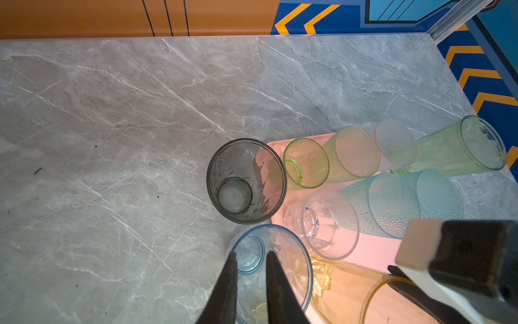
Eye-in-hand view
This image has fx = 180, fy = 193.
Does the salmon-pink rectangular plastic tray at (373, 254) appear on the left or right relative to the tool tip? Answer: right
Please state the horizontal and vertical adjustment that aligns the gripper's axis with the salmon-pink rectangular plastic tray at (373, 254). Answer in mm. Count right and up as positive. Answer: [219, -208]
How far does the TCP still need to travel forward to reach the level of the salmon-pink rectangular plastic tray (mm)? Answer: 159
